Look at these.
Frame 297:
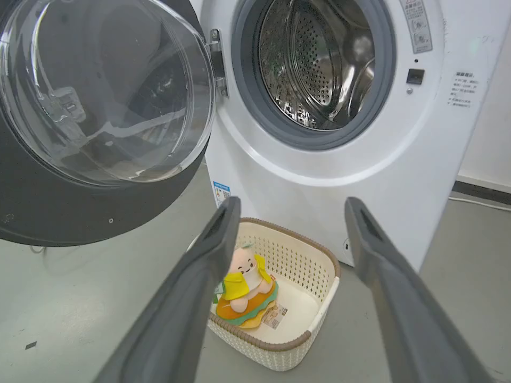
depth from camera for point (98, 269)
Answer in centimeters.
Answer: about 77.6 cm
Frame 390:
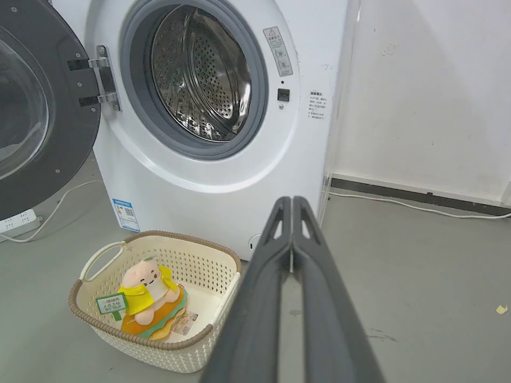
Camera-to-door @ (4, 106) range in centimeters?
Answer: about 49.5 cm
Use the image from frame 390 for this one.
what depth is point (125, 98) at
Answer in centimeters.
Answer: about 62.9 cm
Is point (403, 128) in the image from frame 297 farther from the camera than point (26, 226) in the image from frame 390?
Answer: no
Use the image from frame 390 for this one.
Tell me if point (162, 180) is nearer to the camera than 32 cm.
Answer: no
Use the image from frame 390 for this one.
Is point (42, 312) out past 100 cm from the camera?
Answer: no
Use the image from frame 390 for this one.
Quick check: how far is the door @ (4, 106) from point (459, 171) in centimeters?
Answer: about 127.3 cm
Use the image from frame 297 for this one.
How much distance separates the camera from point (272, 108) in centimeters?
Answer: about 62.6 cm
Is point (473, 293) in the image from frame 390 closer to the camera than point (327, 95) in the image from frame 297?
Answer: yes
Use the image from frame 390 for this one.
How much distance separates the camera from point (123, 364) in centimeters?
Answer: about 54.8 cm
